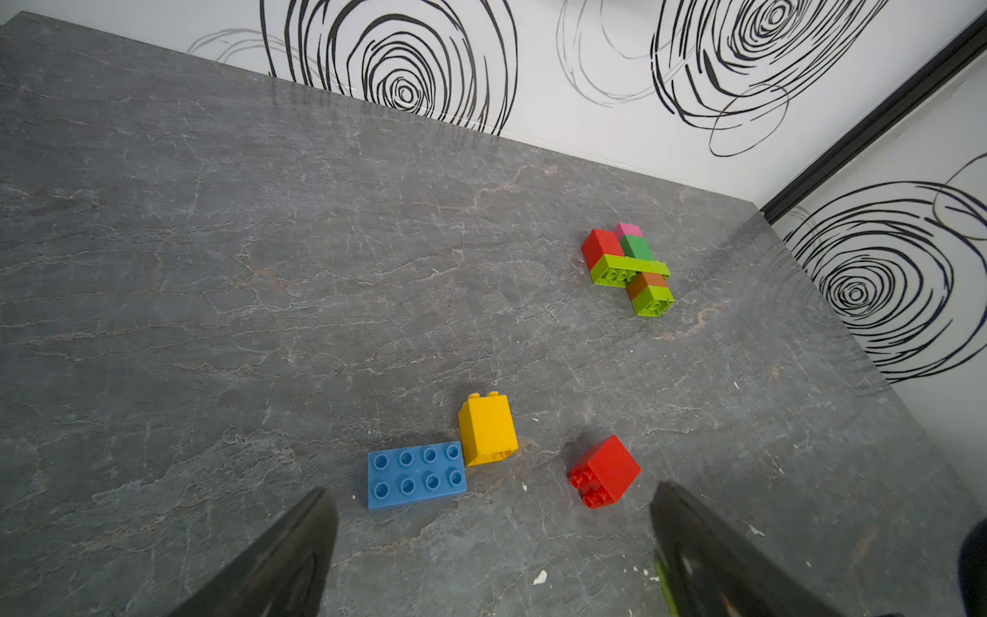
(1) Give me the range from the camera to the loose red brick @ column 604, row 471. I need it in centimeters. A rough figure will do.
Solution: 26 cm.
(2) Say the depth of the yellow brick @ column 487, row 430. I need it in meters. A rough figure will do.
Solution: 0.25 m.
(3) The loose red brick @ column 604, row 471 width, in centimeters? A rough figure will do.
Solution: 5 cm.
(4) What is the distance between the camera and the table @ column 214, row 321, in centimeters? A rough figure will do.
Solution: 26 cm.
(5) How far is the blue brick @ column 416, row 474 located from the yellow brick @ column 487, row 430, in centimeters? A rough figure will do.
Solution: 6 cm.
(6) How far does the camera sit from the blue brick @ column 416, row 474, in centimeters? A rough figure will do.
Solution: 23 cm.
